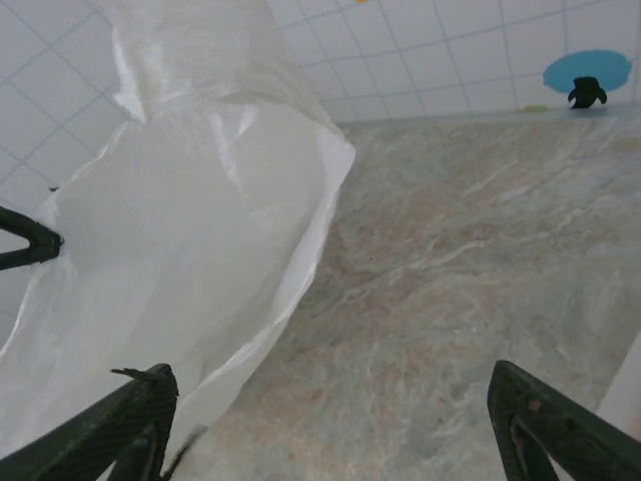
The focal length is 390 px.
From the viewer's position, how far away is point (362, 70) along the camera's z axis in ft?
2.131

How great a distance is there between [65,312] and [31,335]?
0.068 ft

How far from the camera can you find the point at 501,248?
40.8 cm

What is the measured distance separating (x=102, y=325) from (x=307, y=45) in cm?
58.5

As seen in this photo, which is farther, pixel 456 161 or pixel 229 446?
pixel 456 161

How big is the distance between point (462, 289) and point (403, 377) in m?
0.108

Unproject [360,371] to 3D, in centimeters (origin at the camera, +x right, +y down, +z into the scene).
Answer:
(3.7, 13.4, 40.3)

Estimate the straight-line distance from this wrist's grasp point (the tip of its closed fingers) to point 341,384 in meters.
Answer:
0.331

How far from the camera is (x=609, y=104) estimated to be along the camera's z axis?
470 millimetres

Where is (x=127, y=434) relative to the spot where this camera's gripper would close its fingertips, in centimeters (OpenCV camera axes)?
(-4.0, 0.2, -2.1)

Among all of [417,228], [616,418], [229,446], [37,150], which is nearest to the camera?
[616,418]

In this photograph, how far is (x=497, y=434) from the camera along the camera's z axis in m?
0.091

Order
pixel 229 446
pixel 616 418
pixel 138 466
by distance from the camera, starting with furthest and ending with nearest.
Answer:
pixel 229 446 → pixel 616 418 → pixel 138 466

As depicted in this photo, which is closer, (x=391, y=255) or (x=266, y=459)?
(x=266, y=459)

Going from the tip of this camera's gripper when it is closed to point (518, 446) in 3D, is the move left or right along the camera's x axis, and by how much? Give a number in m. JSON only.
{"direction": "right", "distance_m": 0.039}

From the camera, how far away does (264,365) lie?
0.474 m

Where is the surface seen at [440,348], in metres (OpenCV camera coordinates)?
(0.111, 0.103, 0.374)

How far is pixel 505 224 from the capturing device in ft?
1.383

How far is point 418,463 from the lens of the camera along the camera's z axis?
0.322 m

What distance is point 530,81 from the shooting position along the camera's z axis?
507 mm

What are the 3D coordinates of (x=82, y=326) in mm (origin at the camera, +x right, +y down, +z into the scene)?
(-154, 54, 247)

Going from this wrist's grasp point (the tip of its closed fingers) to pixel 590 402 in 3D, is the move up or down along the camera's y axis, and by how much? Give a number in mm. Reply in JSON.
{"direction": "down", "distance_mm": 85}

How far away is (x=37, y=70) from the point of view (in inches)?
22.42

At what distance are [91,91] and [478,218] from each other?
24.11 inches

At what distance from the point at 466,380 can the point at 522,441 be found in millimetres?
287

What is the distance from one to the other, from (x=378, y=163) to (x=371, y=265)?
0.197 meters

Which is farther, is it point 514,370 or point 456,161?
point 456,161
